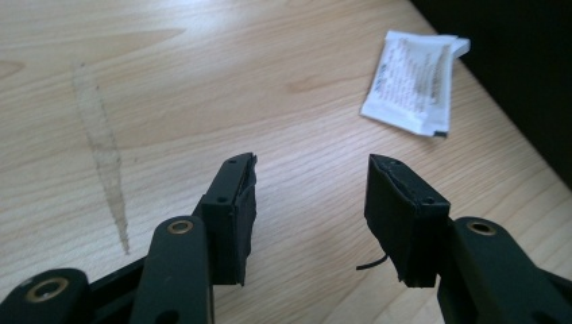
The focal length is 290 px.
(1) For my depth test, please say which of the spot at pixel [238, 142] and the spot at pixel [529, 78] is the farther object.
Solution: the spot at pixel [529, 78]
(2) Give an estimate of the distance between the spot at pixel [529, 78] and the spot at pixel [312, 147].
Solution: 0.124 m
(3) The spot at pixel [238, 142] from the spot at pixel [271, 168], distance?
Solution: 0.019 m
